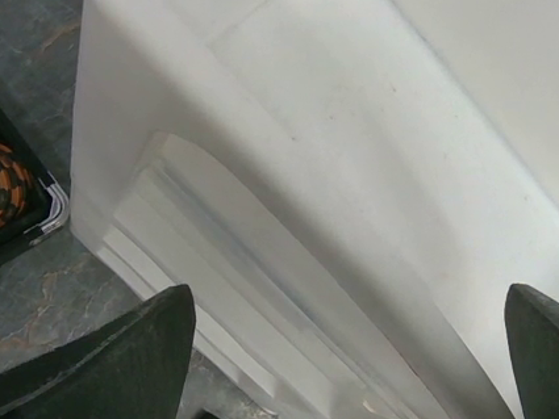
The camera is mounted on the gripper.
The camera is separated from the spot at pixel 62,32 by 0.35 metres.
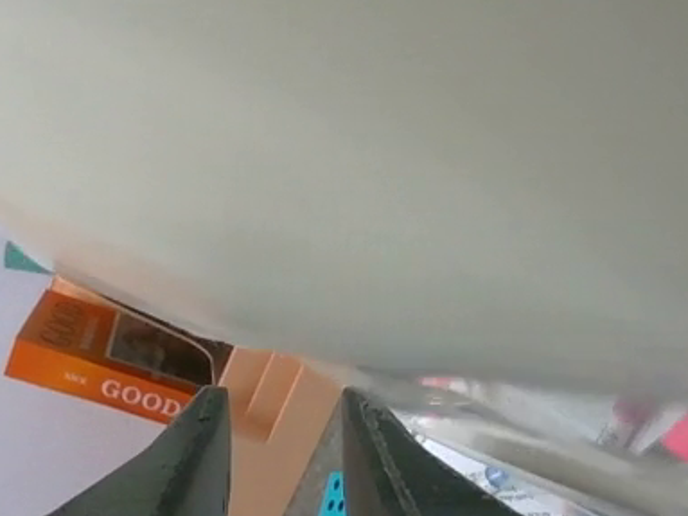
The camera is separated from the spot at pixel 282,382 by 0.67 metres.
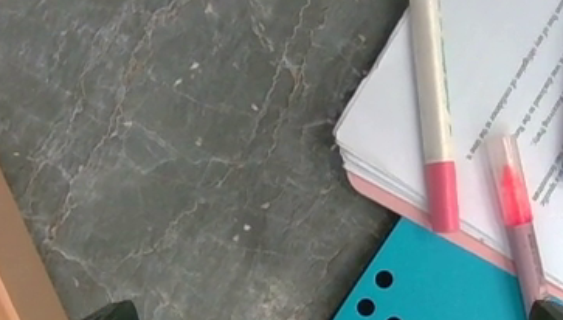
The camera is separated from the spot at pixel 137,297 by 0.32 metres.
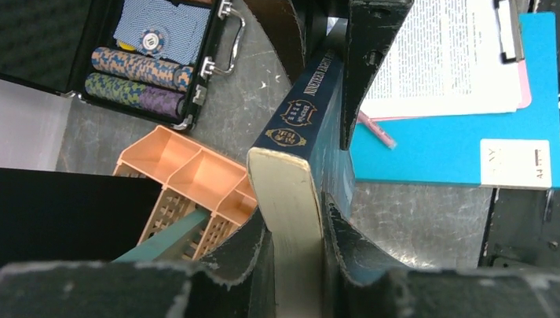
The camera is separated from the spot at pixel 132,63 by 0.55 metres.
